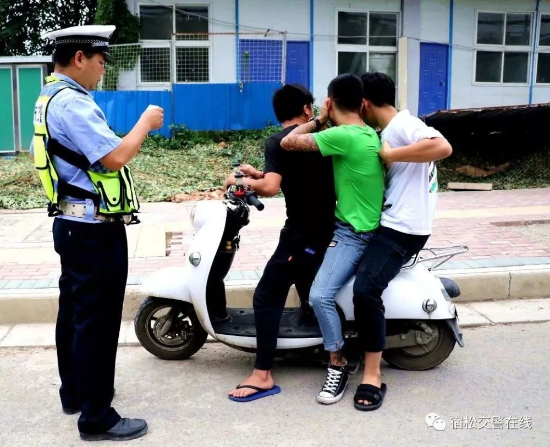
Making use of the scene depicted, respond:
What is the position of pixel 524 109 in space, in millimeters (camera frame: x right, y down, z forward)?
(4546, -2070, 11148)

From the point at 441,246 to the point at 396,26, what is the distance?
401 inches

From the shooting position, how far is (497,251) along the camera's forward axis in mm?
6191

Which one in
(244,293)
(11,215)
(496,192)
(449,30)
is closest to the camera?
(244,293)

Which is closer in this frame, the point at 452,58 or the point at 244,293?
the point at 244,293

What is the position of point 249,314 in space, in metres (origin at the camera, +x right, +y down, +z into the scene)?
(-0.17, 0.60, 4.05)

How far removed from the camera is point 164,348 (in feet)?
13.2

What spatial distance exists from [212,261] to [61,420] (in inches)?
47.4

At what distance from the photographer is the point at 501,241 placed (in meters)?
6.65

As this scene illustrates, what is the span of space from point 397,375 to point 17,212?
6889 millimetres

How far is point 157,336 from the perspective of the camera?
13.1 ft

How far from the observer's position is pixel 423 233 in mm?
3453

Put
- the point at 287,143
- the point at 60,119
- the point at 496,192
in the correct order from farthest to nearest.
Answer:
the point at 496,192, the point at 287,143, the point at 60,119

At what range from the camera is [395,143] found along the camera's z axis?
3391 millimetres

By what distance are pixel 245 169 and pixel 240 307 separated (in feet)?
5.02

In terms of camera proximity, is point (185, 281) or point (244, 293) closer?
point (185, 281)

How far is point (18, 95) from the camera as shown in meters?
12.9

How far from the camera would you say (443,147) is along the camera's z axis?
3238 mm

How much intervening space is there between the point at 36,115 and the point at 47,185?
0.33 metres

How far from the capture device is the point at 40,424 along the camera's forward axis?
3.21 meters

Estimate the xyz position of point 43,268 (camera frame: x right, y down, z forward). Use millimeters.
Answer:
(-2174, 419, 5762)

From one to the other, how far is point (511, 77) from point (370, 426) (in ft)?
49.2

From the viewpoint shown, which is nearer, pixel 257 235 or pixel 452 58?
pixel 257 235
